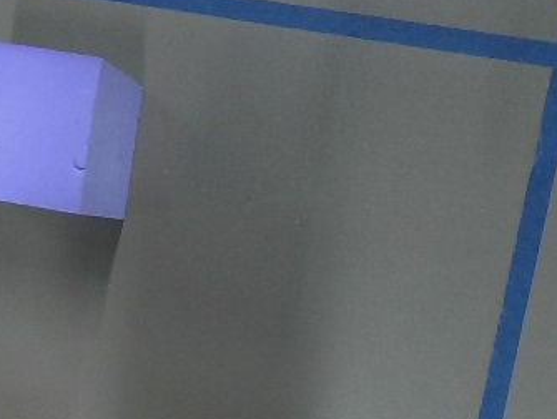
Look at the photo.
Estimate depth: the point at (542, 311).
Approximately 32.7 centimeters.
In the actual world, the point at (428, 288) is how far from the point at (542, 311)?
Approximately 4.8 centimeters.
Range to the point at (394, 54)?
The depth is 33.7 centimeters.
Need depth of the point at (340, 225) from the camera.
Close to 33.7 centimeters.
What is the depth value of the point at (30, 19)?
Approximately 35.5 centimeters.
What is the distance between the camera and the point at (428, 288)?
Approximately 33.3 centimeters.
